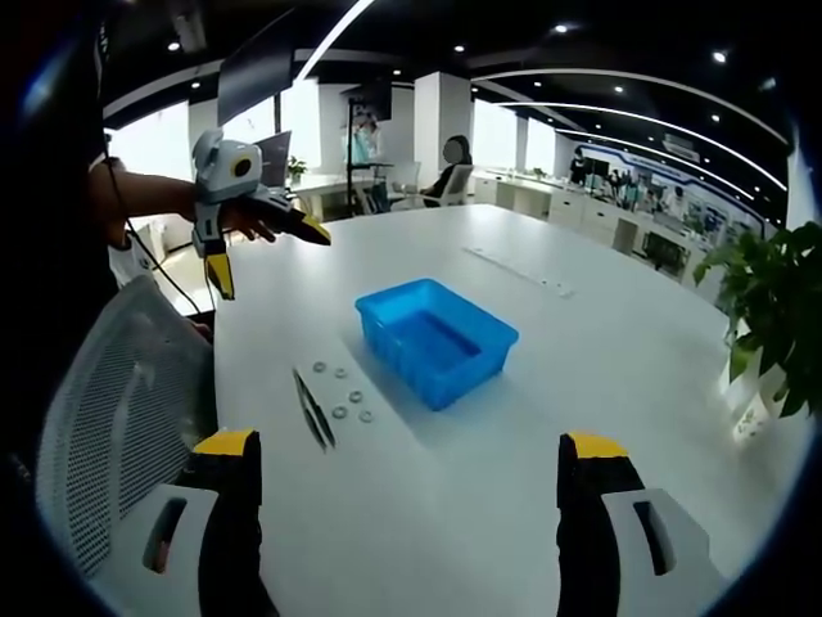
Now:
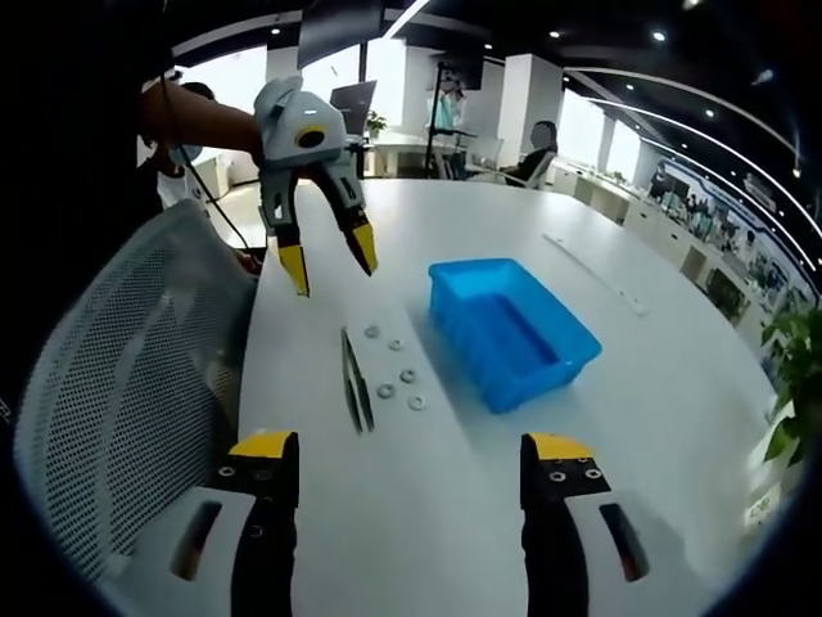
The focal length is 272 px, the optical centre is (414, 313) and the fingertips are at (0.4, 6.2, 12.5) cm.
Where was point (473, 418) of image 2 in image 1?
[416, 419]
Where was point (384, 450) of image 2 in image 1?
[345, 461]
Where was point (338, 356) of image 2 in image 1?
[294, 392]
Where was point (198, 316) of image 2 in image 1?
[169, 381]
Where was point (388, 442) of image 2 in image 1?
[348, 454]
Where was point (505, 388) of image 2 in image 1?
[437, 388]
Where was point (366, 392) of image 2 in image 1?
[323, 416]
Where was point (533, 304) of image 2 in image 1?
[454, 312]
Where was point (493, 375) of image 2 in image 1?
[425, 380]
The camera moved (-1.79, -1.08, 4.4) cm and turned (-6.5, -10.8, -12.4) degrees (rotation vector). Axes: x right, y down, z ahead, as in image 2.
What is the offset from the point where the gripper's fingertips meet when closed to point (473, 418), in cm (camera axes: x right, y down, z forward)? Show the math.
Match in image 1: (416, 419)
Lens distortion: small
Without the rotation = (416, 419) rotated by (6.5, 10.8, 12.4) degrees = (447, 389)
Disparity in y = 389 - 418 = -29 px
Pixels from centre = 389 - 313 = 76 px
Depth = (focal length * move down - pixels from centre * move ahead) / disparity = (272 * (-1.08) - 76 * 4.4) / (-29) = (-293.76 - 334.4) / (-29) = -628.16 / (-29) = 21.7 cm
Right of the camera ~ 5.0 cm
Down from the camera ~ 9.0 cm
From the fingertips = (right, down, depth) - fingertips = (5.0, 9.0, 21.7) - (0.4, 6.2, 12.5) = (4.6, 2.8, 9.2) cm
Would closing now pinch that exact spot? no
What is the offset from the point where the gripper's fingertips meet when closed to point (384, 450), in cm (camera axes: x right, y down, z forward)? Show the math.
Match in image 1: (345, 461)
Lens distortion: too large to triangulate
Depth ~ 18.5 cm
Right of the camera ~ -2.2 cm
Down from the camera ~ 10.3 cm
From the fingertips = (right, down, depth) - fingertips = (-2.2, 10.3, 18.5) - (0.4, 6.2, 12.5) = (-2.6, 4.1, 6.0) cm
Would closing now pinch that exact spot? no
